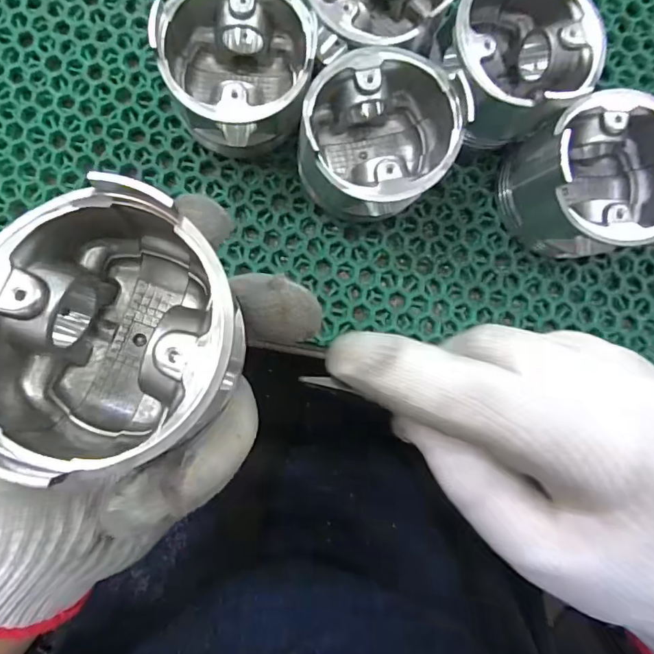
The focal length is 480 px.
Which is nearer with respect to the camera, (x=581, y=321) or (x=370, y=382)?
(x=370, y=382)

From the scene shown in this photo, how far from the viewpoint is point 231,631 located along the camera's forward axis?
22.6 cm

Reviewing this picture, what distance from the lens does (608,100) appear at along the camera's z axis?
8.61 inches

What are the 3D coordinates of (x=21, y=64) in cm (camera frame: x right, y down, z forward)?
(-16.7, -14.4, 23.2)

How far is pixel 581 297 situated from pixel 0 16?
1.155ft

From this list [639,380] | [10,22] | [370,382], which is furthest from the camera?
[10,22]

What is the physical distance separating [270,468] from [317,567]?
0.084m

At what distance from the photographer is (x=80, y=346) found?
142 millimetres

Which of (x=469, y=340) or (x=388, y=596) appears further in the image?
(x=388, y=596)

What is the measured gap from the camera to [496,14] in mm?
241

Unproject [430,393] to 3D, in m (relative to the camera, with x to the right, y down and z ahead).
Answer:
(0.028, 0.018, 0.138)

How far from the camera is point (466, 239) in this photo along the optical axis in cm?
26.5

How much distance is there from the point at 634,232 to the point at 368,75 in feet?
0.444

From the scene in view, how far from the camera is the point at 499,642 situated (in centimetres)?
24.2

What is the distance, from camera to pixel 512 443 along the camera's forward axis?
13.4 centimetres

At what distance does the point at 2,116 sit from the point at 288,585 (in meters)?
0.298

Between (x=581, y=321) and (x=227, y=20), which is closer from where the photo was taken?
(x=227, y=20)

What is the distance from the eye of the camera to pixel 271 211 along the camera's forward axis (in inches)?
9.88

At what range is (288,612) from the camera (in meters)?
0.242

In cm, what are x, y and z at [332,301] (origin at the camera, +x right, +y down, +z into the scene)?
(0.1, -1.5, 25.3)

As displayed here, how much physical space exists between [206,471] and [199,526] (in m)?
0.206

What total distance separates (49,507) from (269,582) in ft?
0.527

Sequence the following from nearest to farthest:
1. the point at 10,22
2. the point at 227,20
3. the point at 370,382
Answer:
the point at 370,382 → the point at 227,20 → the point at 10,22
